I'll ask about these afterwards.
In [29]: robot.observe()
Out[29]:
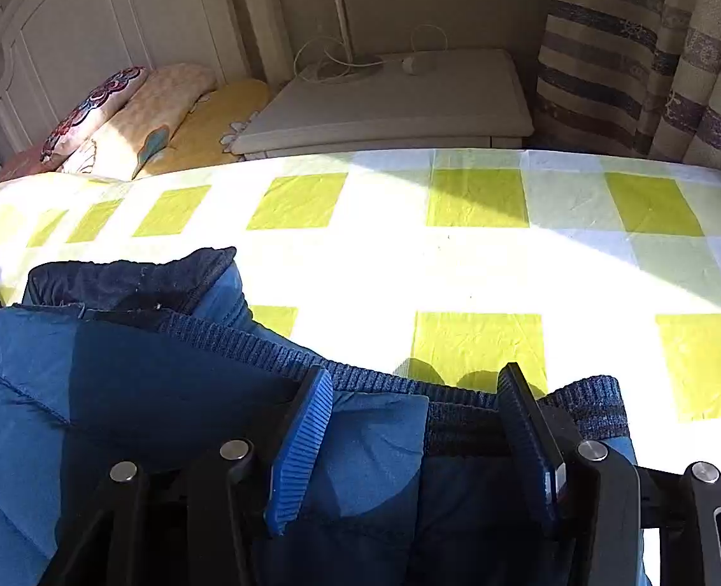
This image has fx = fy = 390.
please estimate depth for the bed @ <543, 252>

Roughly 18.1 cm

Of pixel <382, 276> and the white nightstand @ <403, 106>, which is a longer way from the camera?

The white nightstand @ <403, 106>

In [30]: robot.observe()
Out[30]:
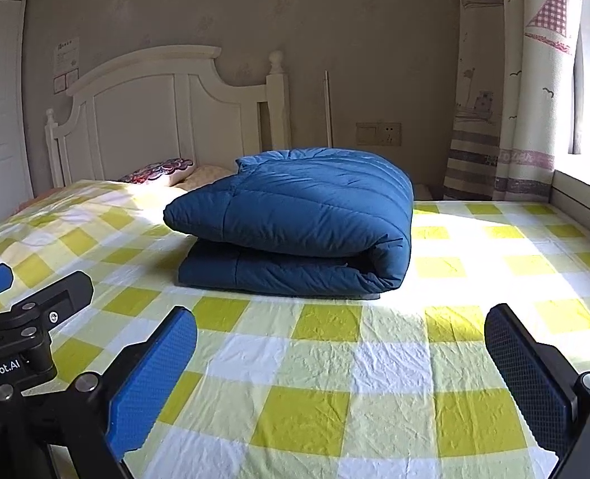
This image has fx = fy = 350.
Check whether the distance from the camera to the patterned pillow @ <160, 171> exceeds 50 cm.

Yes

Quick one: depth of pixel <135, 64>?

Roughly 140.0 cm

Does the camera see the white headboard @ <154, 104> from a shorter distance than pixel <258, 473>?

No

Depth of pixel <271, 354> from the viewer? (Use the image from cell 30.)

Roughly 28.1 cm

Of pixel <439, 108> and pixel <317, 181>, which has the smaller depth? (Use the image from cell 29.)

Pixel <317, 181>

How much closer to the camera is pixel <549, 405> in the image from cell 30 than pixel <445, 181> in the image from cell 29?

17.1 cm

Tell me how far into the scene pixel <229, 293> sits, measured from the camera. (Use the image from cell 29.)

Roughly 16.9 cm

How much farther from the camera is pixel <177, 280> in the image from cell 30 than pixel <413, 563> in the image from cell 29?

34.3 cm

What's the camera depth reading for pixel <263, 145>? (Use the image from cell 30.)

Roughly 139.0 cm

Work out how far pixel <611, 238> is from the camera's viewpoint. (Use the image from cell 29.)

Roughly 17.8 cm

